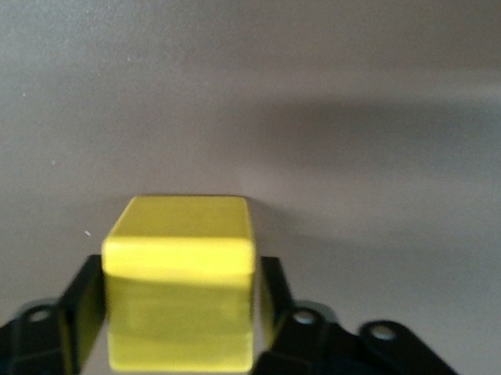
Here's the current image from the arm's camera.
Query: Relative to the gripper's current aim, how far over and up or down is the yellow block in metres?
Result: left by 0.001 m, up by 0.022 m
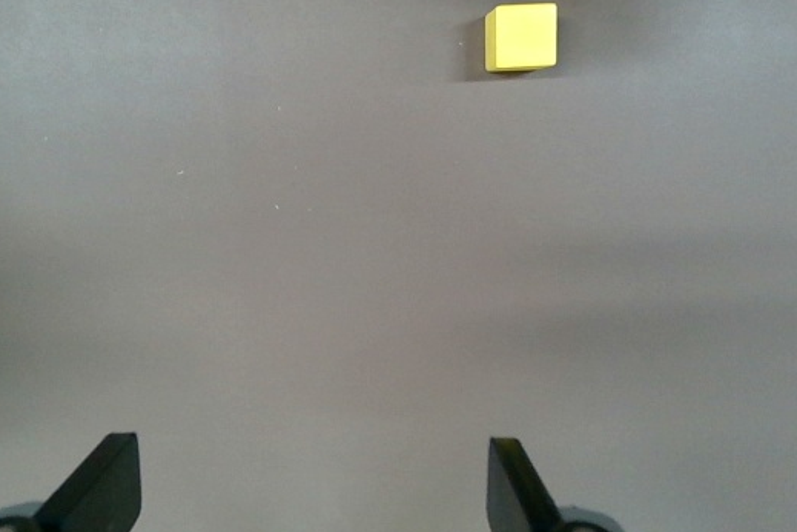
Query: Relative to the gripper's current aim, how far over and up or down is the yellow block in metres?
Result: right by 0.146 m, up by 0.187 m
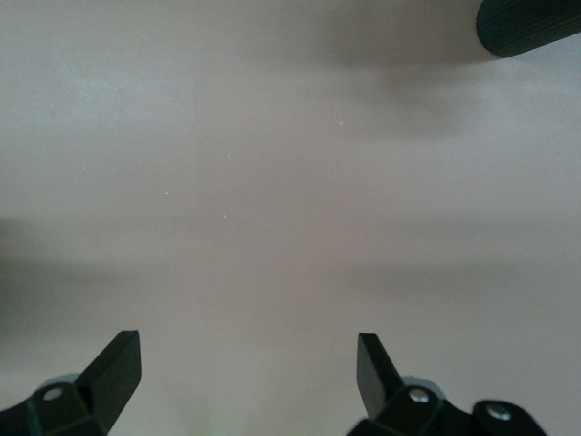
Query: Relative to the gripper's current aim, how far over and up or down is the dark cylinder in metres?
Result: right by 0.284 m, up by 0.239 m
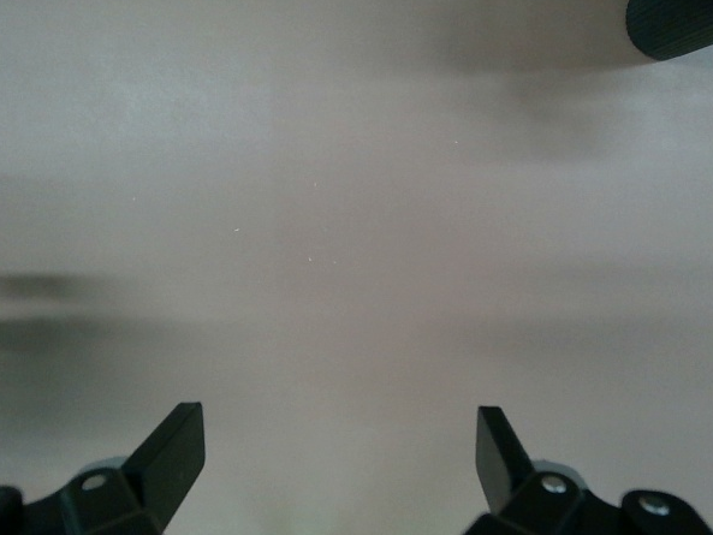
Query: Relative to the gripper's current aim, how far over and up or down is the dark cylinder in metres?
Result: right by 0.284 m, up by 0.239 m
